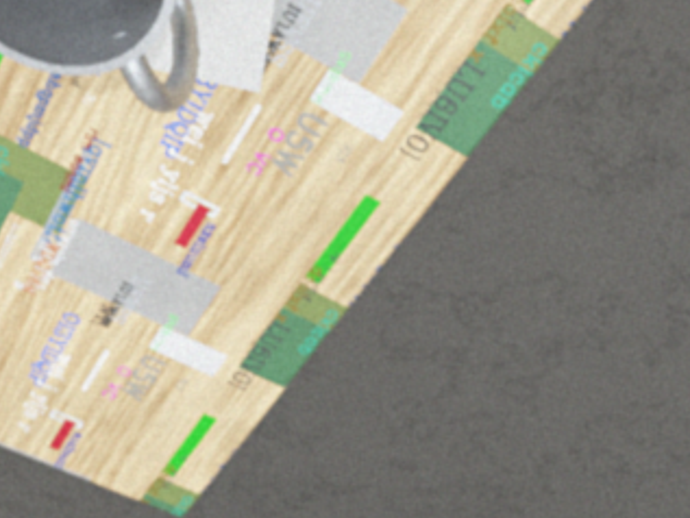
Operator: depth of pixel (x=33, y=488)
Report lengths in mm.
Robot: 1679 mm.
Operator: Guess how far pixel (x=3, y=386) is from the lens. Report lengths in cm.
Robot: 60 cm.
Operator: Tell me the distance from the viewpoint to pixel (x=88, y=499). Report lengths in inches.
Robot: 66 in.
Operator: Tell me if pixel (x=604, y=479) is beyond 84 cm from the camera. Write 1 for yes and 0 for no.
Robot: 1
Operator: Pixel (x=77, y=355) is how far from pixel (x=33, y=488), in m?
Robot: 1.18 m.
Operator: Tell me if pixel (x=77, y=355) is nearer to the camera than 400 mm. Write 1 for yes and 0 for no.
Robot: 0
